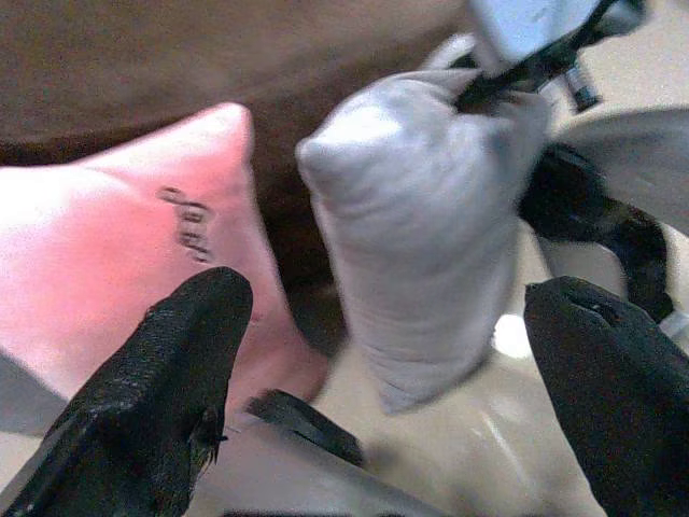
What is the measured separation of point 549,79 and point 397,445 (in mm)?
442

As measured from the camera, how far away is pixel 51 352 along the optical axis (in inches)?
13.77

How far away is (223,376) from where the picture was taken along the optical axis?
3.38 inches

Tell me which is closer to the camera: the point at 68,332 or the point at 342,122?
the point at 342,122

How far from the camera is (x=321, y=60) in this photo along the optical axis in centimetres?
34.9

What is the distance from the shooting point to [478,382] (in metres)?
0.575

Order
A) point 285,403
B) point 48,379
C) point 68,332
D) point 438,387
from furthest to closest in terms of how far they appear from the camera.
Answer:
point 438,387 → point 48,379 → point 68,332 → point 285,403

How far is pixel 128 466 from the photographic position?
5.9 cm

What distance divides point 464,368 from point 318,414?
1.047ft

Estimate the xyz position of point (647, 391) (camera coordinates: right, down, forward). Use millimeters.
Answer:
(44, 19, 64)

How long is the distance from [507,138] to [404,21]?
5.40 inches

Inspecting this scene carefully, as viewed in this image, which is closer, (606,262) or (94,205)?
(94,205)

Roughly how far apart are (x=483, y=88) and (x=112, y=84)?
27.5 centimetres

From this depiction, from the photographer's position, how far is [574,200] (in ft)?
1.184

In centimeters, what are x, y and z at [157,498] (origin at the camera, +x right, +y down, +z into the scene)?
(-2.8, 3.6, 6.5)

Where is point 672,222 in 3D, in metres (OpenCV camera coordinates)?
(0.229, -0.026, 0.311)

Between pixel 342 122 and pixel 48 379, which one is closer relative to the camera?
pixel 342 122

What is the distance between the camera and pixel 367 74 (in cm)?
37.8

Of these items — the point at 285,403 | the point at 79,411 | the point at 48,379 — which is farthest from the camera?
the point at 48,379

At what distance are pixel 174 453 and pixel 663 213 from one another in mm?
357

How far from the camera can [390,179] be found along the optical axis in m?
0.300

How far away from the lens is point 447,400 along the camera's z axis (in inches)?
22.30
